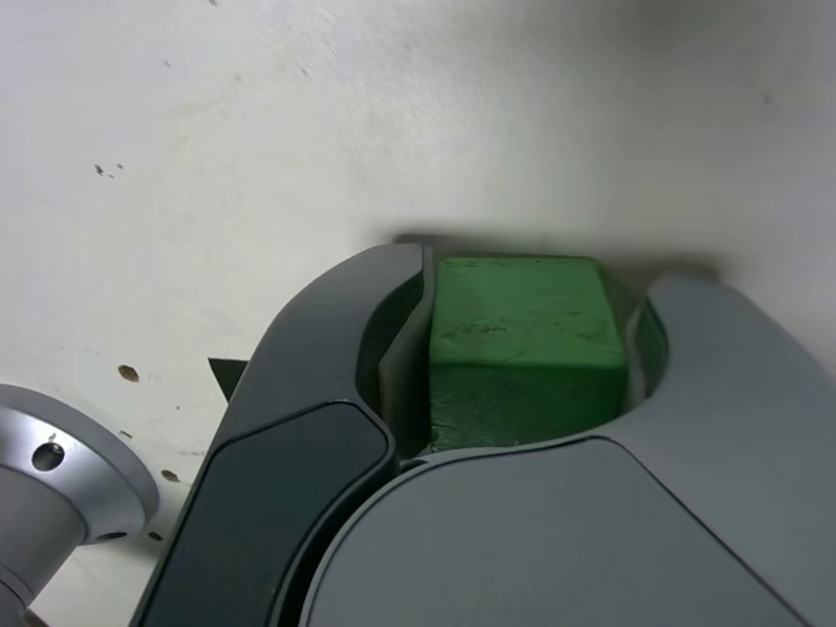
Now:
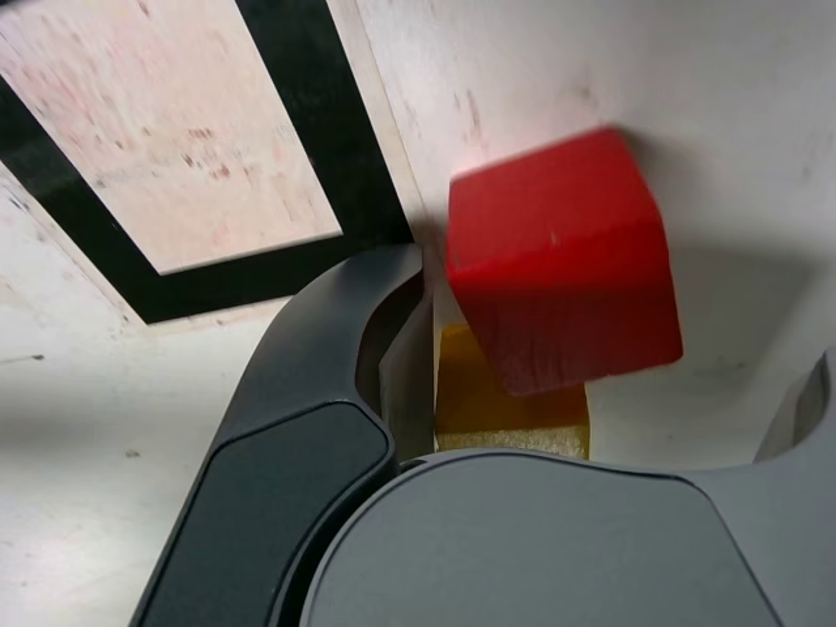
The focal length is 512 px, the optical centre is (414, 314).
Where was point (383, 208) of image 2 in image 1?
moved
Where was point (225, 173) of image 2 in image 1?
out of view
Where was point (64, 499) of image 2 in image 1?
out of view
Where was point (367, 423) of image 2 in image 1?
on the gripper
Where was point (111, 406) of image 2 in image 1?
out of view
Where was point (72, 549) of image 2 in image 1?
out of view
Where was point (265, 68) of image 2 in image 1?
out of view
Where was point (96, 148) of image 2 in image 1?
out of view
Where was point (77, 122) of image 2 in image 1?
out of view
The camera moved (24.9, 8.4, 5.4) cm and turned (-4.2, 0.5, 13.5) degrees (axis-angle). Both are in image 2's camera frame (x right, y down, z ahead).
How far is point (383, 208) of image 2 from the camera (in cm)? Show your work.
In image 1: it moved, so can't triangulate
Depth ≈ 13.5 cm
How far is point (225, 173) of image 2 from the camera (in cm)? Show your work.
In image 1: out of view, so can't triangulate
Depth ≈ 13.1 cm
